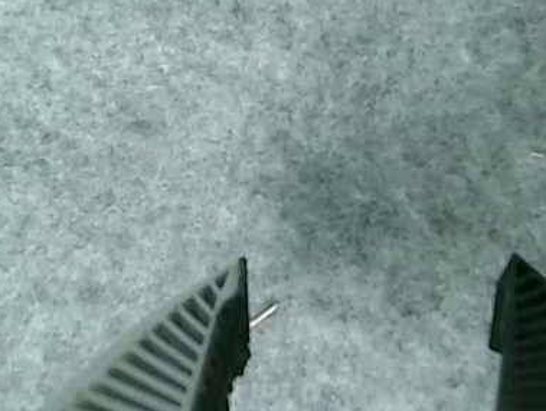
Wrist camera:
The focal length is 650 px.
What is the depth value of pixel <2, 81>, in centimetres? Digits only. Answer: 15.5
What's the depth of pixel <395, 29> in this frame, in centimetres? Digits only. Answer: 14.6
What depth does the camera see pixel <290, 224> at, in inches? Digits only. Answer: 6.0
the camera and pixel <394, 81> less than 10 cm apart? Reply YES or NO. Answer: NO.
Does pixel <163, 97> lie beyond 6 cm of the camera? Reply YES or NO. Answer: YES.
